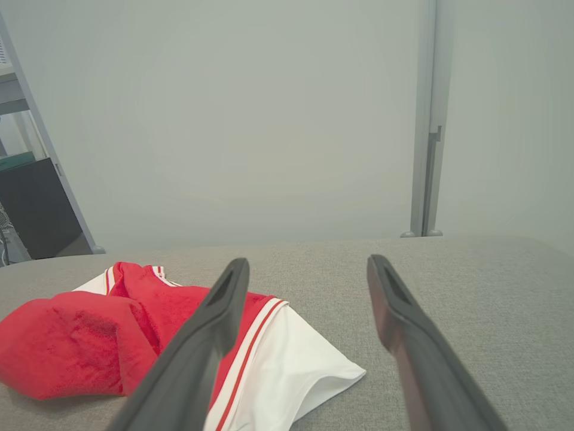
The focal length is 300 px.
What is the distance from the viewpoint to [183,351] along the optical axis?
69mm

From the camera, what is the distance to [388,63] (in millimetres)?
645

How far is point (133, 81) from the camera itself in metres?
0.748

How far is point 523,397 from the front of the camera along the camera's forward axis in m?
0.199

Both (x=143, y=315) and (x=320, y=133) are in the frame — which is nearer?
(x=143, y=315)

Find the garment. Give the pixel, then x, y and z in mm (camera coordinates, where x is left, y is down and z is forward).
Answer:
[72,348], at (186, 115, 253)

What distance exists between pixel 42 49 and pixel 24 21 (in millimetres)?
68

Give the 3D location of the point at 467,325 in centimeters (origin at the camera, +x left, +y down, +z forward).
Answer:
(-17.8, 10.9, 27.1)

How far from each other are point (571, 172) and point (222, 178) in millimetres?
857

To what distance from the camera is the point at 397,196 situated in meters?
0.744

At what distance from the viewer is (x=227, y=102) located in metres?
0.730

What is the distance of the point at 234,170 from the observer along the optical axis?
31.08 inches

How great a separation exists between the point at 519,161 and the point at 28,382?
0.911 meters

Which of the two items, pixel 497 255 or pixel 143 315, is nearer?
pixel 143 315

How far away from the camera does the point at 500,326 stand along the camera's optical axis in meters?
0.266

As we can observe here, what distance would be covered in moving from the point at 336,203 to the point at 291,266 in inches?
15.39

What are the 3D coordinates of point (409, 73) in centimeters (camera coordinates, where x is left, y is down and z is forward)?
(-26.4, -30.5, 64.4)

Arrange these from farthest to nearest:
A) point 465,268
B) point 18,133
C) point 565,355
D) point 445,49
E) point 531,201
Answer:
point 18,133, point 531,201, point 445,49, point 465,268, point 565,355
